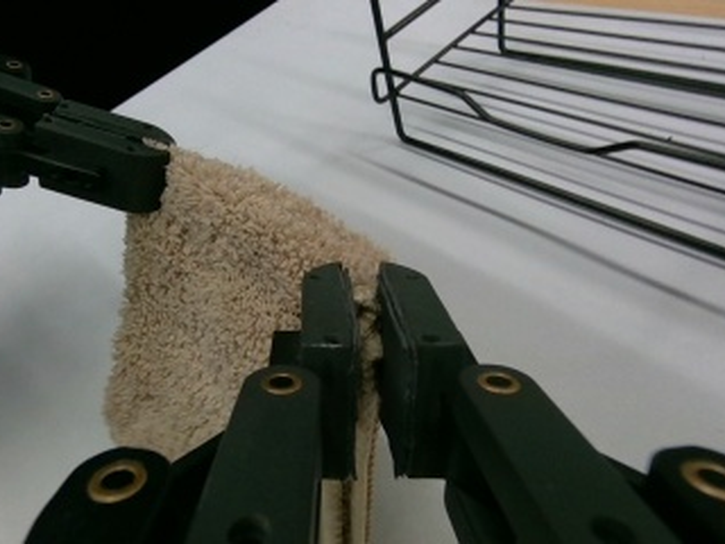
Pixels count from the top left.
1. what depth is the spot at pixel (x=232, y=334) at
about 0.141 m
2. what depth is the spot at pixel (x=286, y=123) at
about 0.344 m
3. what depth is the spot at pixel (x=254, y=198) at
about 0.131 m
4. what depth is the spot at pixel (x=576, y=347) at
about 0.199 m
